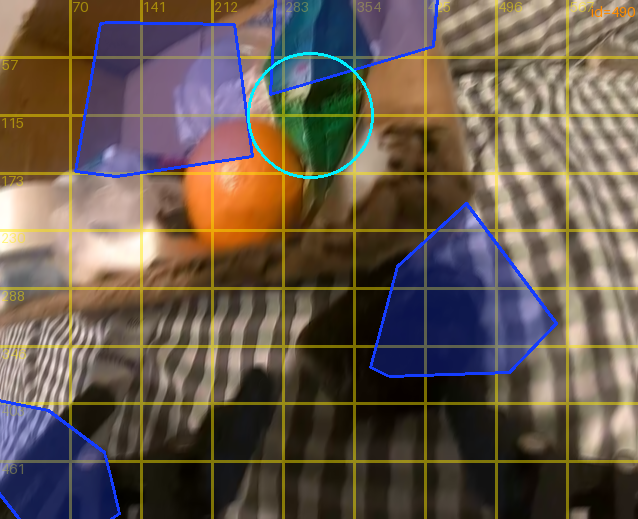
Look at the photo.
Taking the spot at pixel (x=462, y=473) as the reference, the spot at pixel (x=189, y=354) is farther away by 8.3cm.
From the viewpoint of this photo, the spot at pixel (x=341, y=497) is 11.5cm away.
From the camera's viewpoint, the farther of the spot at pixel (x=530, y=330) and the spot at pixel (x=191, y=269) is the spot at pixel (x=530, y=330).
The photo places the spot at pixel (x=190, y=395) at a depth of 17.1cm.
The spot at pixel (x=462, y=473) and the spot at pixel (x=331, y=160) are 12.0cm apart.
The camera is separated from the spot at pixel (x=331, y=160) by 9.5cm.
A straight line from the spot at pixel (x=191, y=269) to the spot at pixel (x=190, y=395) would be 13.7cm long.
